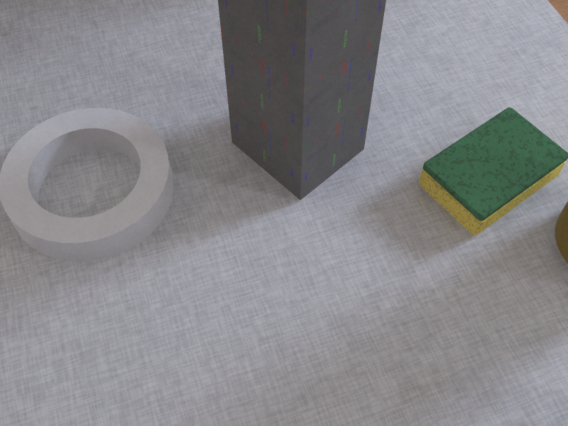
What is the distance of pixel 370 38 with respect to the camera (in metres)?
0.421

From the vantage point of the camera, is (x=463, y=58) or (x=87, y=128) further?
(x=463, y=58)

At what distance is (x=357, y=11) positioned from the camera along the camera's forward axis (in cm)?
39.1

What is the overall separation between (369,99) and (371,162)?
0.187 feet

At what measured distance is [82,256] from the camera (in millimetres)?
464

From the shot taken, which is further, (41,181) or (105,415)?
(41,181)

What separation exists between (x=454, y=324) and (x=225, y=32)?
0.755 feet

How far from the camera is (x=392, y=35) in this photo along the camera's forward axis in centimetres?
58.8

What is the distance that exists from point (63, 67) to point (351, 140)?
24.5 centimetres

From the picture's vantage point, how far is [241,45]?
0.426 metres

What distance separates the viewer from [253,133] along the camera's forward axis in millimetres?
487

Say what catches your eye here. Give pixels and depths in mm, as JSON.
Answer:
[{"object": "sponge", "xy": [492, 170], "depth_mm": 480}]

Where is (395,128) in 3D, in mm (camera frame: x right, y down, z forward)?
(84, -64, 533)

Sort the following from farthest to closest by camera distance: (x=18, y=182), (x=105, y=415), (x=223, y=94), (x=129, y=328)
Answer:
1. (x=223, y=94)
2. (x=18, y=182)
3. (x=129, y=328)
4. (x=105, y=415)

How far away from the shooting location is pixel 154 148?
492 millimetres

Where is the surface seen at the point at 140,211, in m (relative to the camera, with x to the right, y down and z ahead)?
(-0.094, -0.001, 0.462)

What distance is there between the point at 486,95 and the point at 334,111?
16.5 centimetres

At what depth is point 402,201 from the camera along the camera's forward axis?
496 millimetres
